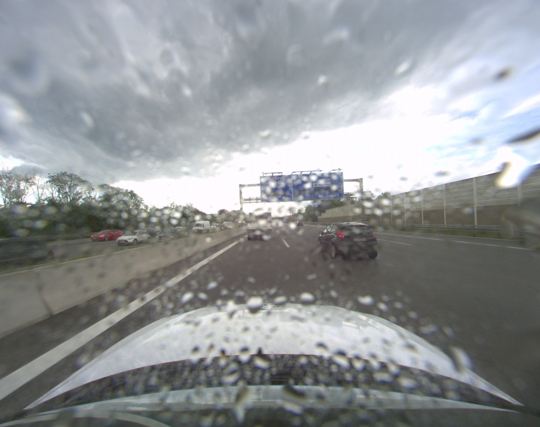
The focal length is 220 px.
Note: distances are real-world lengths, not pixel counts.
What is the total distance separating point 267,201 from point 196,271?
39.1 metres

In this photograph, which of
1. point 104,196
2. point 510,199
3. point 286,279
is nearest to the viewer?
point 286,279

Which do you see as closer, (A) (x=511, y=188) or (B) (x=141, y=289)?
(B) (x=141, y=289)

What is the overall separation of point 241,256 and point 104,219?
253 feet

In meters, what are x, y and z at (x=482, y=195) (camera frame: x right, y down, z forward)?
(21.50, -1.77, 22.88)

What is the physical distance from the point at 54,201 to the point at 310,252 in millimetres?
83378

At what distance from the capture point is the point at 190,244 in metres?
10.6

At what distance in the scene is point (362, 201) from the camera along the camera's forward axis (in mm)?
47026

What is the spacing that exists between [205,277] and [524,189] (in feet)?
88.5

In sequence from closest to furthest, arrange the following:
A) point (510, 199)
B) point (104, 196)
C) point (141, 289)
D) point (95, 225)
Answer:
point (141, 289), point (510, 199), point (95, 225), point (104, 196)

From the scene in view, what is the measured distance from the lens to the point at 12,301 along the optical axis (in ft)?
10.4

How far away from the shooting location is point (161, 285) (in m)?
5.38

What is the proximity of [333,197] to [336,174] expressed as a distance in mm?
4785

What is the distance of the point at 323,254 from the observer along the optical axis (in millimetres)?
9954

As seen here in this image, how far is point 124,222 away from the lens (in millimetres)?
74606

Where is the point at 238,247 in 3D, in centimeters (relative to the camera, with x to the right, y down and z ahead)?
(-186, 203, 1309)

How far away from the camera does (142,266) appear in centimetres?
643

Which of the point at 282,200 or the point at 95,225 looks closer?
the point at 282,200

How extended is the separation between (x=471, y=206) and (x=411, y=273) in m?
25.1

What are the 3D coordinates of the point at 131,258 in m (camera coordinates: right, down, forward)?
(-3.86, 1.24, 6.04)

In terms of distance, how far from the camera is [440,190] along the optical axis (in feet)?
93.4

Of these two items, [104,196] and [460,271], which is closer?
[460,271]

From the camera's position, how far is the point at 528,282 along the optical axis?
5.28 meters
